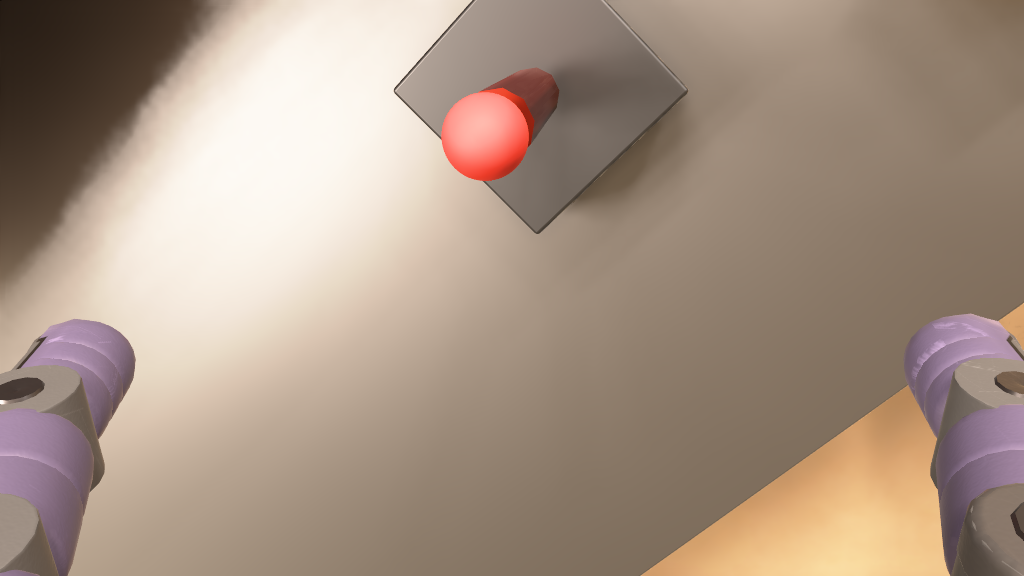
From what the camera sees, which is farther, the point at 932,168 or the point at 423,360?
the point at 423,360

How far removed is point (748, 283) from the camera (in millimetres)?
446

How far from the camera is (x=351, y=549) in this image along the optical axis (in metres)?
0.543

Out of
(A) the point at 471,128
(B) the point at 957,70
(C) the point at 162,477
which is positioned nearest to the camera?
(A) the point at 471,128

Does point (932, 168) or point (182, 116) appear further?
point (182, 116)

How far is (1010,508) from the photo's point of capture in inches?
3.29

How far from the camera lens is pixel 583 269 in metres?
0.456

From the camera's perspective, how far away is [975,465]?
0.315 feet

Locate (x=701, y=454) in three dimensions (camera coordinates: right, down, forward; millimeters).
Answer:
(117, 103, 485)

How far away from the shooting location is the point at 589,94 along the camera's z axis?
0.366 m

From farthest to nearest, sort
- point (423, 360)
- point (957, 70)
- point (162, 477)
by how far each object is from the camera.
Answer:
point (162, 477)
point (423, 360)
point (957, 70)

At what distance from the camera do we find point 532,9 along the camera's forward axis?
1.171ft

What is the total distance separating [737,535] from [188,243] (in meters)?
1.210

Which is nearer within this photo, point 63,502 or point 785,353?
point 63,502

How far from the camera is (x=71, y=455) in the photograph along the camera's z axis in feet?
0.342

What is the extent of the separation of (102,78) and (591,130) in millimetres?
293

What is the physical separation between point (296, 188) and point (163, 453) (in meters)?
0.218

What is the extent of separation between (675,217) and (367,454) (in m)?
0.251

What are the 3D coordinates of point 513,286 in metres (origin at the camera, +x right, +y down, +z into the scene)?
(0.001, -0.001, 0.465)

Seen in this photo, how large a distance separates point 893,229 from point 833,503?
1089 millimetres

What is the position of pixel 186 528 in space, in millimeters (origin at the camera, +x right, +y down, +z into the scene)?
(-231, 170, 555)

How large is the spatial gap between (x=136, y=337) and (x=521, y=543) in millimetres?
286

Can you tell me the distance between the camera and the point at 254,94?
448mm
